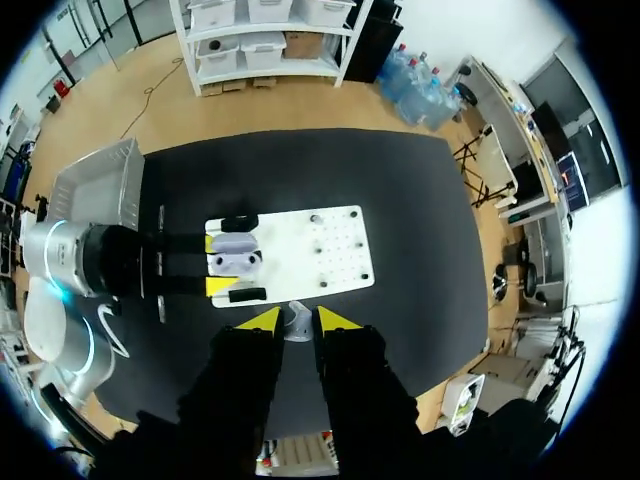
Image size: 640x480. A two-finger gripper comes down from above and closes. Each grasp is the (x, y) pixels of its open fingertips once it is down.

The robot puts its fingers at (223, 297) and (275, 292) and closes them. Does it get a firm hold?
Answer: Yes

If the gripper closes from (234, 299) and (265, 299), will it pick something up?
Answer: No

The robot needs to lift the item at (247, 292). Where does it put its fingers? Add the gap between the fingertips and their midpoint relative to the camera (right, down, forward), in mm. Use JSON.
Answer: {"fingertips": [[247, 281], [250, 306]], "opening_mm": 42, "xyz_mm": [-99, 103, 340]}

